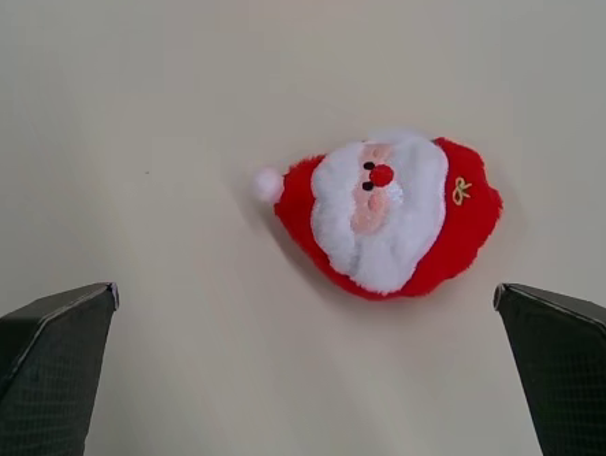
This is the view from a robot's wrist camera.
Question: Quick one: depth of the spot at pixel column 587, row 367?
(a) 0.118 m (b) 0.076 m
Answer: (b)

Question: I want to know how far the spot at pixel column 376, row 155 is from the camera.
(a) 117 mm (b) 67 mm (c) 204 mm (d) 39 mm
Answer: (c)

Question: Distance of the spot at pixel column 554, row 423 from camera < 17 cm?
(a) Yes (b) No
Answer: (a)

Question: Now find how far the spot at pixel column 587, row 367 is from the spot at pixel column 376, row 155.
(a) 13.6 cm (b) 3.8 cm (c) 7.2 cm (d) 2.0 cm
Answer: (a)

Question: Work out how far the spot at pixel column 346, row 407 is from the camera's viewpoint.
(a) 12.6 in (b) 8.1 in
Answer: (b)

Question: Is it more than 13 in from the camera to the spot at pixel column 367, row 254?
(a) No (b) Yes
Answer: (a)

